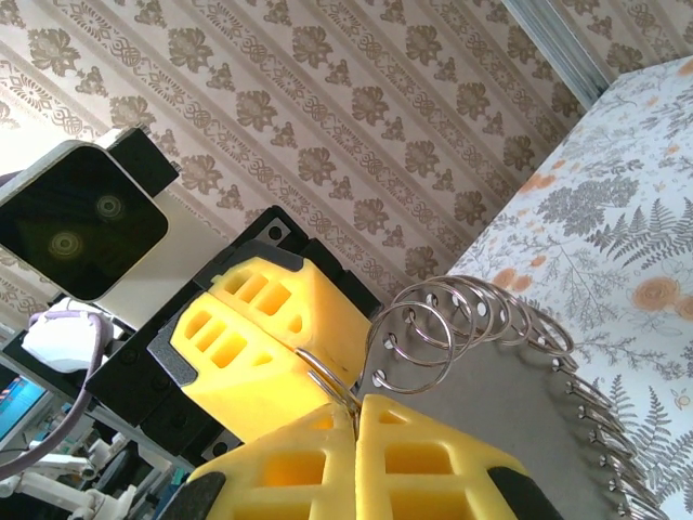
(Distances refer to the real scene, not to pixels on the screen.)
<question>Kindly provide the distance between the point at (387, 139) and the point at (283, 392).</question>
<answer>around 0.708 m</answer>
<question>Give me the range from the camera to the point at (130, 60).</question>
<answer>around 0.654 m</answer>
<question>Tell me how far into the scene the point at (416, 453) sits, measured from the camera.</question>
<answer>around 0.071 m</answer>
